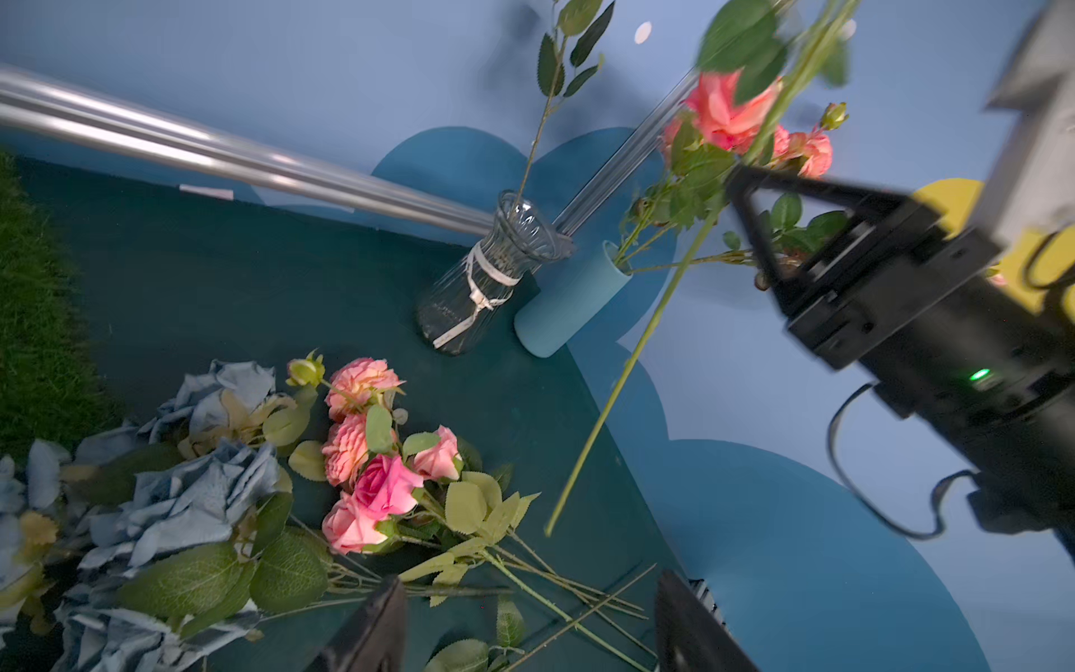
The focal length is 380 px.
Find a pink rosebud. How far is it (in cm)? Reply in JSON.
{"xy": [386, 484], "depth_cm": 32.7}
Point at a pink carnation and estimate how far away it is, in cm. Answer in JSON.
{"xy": [367, 374], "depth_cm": 37.6}
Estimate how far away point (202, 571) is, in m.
0.201
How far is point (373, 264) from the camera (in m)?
0.520
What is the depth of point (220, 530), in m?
0.204
